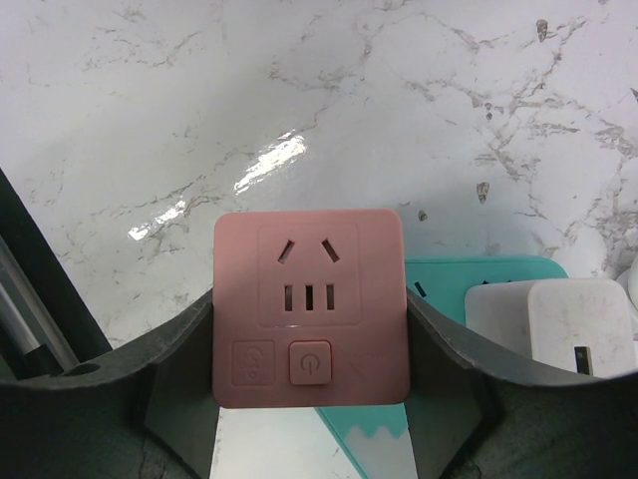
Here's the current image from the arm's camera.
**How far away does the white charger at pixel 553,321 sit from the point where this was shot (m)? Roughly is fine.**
0.12 m

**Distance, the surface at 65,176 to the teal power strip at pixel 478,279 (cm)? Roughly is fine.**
22 cm

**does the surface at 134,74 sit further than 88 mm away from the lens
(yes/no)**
yes

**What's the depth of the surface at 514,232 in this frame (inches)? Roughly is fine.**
8 in

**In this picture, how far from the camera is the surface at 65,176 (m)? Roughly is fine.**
0.21 m

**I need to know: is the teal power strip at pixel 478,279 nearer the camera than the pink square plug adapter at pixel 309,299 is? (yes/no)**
no

